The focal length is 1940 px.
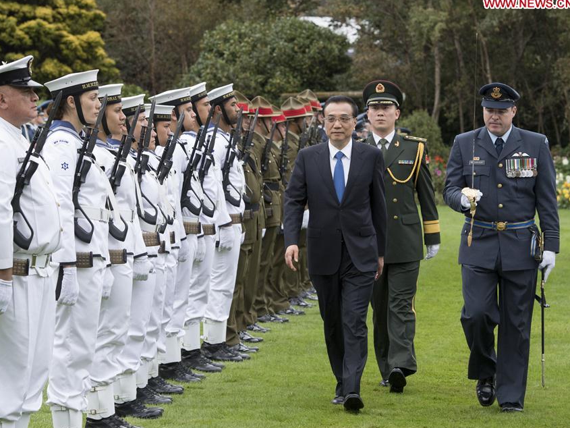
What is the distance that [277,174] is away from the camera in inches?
997

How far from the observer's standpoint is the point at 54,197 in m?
11.3

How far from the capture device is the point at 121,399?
48.5 feet

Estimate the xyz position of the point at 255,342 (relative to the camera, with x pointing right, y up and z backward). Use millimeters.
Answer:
(-329, -1457, -22012)

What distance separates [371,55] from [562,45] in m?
7.39

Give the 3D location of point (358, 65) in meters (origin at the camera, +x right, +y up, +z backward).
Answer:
(2.80, 5.66, -73.87)

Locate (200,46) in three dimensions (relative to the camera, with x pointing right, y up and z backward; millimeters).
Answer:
(-3417, 6739, -78043)

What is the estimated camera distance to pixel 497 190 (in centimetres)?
1571

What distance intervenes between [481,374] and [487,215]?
130 cm

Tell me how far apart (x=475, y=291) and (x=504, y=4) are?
5672cm

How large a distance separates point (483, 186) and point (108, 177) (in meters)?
3.41

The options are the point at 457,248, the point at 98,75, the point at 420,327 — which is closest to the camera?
the point at 420,327

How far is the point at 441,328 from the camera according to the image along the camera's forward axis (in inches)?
944

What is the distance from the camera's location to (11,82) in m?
10.9

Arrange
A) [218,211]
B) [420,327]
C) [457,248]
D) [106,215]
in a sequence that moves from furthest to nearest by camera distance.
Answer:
[457,248], [420,327], [218,211], [106,215]

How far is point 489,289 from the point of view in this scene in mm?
15663

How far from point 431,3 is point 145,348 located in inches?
2319

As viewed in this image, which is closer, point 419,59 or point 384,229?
point 384,229

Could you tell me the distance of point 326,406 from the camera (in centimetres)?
1573

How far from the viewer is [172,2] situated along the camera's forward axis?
79024 mm

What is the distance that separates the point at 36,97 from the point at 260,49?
5801 cm

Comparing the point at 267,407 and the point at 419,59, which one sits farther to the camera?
the point at 419,59

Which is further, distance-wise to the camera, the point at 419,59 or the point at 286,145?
the point at 419,59
